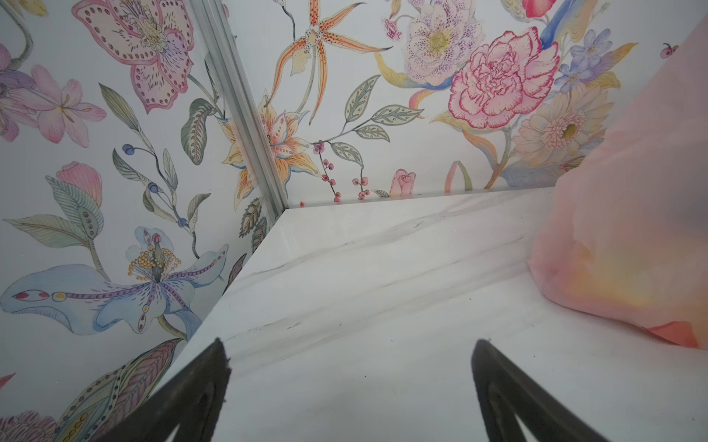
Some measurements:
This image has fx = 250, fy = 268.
Please compute the straight-line distance between the spot at pixel (122, 77) and the spot at pixel (573, 205). [centimetres] approx. 48.6cm
The spot at pixel (156, 292) closer than 60cm to the lens? yes
Estimate the distance between the camera and the spot at pixel (381, 37). [centimetres] approx. 39.3cm
what depth is the spot at pixel (194, 338) at
[centimetres] approx. 28.6cm
What's the camera depth reading for the spot at pixel (122, 77), in centimetres? approx. 29.1cm
Could you tell me how far apart the spot at pixel (317, 265) and the spot at pixel (529, 354) really are, in centimetres? approx. 25.0cm
Please tell me the depth of the spot at pixel (573, 205) as seen from the camera. [centimetres] approx. 20.7cm
